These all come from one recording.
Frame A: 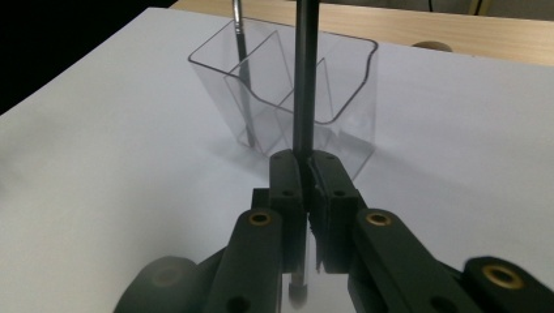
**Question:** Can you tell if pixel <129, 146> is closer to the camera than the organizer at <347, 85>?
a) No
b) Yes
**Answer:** a)

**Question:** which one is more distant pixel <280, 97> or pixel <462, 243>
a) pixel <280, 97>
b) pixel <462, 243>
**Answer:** a)

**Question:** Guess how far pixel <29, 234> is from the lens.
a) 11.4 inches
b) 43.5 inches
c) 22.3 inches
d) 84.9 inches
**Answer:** a)

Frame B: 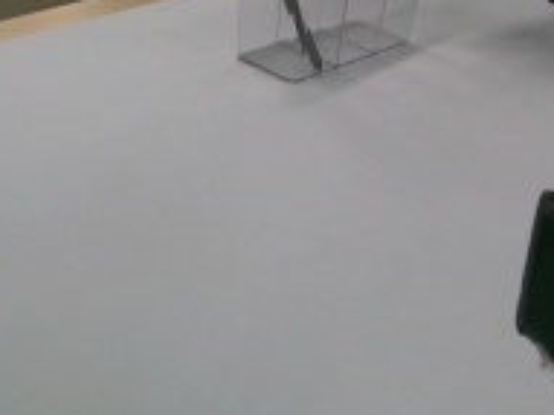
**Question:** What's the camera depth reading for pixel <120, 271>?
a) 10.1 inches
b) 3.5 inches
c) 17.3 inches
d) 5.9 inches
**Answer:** a)

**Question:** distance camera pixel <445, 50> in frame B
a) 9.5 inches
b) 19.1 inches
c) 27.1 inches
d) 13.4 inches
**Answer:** b)

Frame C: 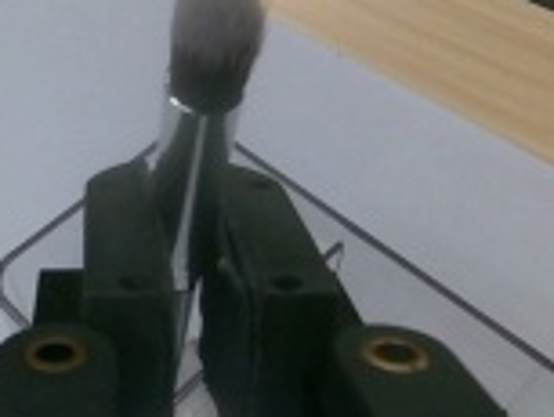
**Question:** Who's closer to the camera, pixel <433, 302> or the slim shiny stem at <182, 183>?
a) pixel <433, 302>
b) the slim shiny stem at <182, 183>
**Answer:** b)

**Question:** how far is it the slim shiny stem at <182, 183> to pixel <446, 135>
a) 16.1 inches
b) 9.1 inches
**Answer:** b)

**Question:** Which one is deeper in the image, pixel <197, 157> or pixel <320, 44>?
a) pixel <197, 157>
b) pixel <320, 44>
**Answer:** b)

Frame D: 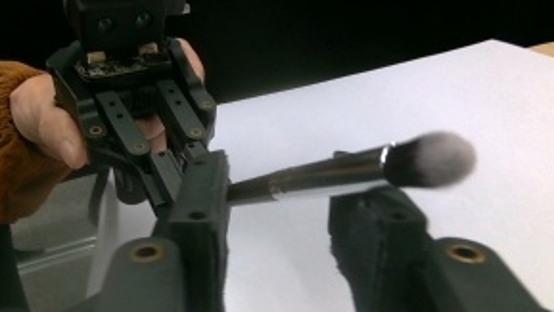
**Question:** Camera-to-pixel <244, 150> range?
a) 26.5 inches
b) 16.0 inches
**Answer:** b)

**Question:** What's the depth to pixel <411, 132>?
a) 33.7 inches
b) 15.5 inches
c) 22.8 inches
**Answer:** b)

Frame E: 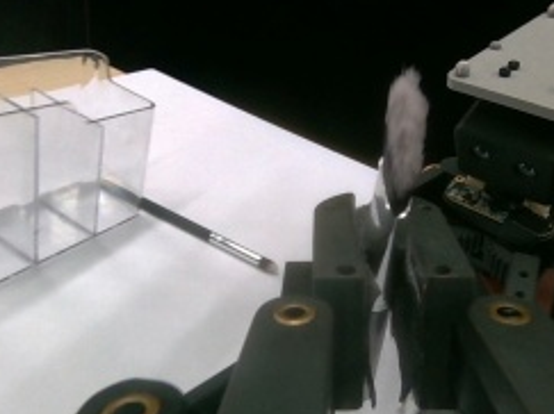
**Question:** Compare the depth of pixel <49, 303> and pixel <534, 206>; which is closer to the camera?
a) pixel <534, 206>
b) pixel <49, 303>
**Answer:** a)

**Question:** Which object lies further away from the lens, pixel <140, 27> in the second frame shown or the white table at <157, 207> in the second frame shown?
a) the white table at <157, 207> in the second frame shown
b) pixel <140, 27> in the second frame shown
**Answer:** b)

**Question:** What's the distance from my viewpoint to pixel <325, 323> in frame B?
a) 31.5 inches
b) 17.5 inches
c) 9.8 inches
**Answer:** c)

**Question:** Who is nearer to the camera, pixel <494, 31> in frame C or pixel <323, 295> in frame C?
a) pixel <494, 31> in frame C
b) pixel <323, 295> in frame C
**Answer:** b)

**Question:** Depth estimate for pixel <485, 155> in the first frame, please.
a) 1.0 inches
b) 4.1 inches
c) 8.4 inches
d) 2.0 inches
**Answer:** c)

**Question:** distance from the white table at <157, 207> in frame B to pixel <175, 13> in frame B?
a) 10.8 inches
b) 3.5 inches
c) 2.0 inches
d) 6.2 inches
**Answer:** a)

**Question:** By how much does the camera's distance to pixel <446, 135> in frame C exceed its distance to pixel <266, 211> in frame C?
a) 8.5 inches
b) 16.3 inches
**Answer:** a)

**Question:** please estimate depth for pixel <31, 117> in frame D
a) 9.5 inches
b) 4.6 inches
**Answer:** a)

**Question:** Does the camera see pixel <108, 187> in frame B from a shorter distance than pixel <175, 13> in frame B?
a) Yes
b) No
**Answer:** a)

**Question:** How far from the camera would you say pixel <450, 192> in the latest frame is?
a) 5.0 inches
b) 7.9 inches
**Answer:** b)

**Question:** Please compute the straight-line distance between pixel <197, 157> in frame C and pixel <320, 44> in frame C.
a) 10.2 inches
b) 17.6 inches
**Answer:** a)

